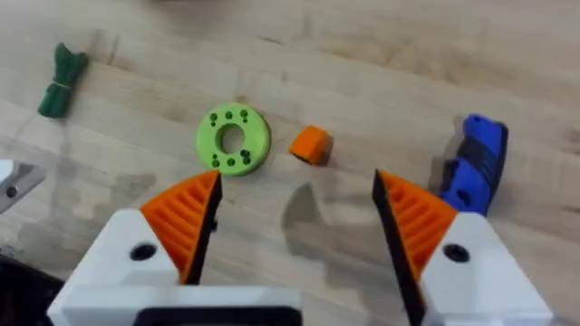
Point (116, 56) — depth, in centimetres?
45.9 centimetres
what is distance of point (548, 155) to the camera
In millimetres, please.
361 millimetres
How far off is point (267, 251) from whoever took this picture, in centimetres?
39.6 centimetres
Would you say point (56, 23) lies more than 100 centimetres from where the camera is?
No
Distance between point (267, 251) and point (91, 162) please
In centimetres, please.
26.8 centimetres
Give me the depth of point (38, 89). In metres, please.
0.473 metres
